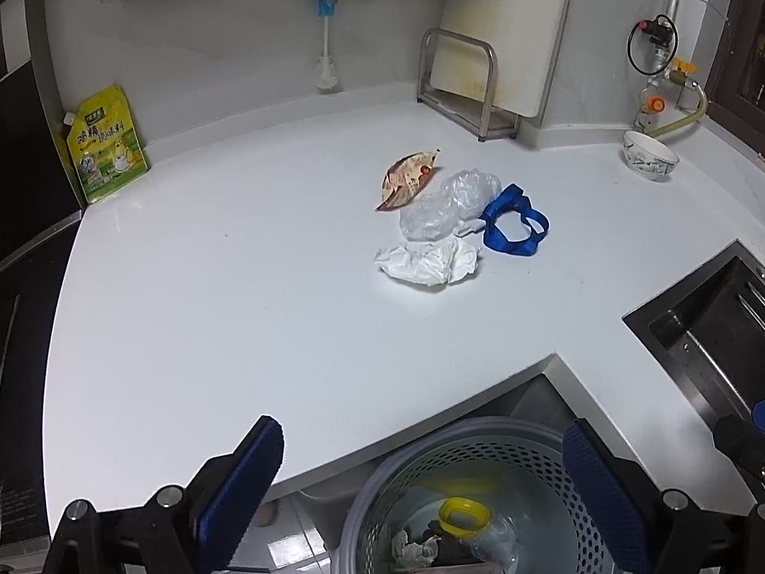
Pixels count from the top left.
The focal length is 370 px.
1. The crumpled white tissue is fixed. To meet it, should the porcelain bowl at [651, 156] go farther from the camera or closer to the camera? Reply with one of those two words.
Closer
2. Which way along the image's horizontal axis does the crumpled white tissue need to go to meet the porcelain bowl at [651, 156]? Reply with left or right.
Right
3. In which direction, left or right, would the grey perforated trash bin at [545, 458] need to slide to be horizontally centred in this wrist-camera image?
Left
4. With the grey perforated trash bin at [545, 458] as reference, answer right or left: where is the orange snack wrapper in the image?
Left
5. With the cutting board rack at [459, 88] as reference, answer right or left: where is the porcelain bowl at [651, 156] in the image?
Right
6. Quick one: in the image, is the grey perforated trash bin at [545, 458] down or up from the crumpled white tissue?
Down
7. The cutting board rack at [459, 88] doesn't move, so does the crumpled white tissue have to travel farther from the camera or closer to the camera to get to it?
Farther
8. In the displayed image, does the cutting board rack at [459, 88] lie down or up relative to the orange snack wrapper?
Up
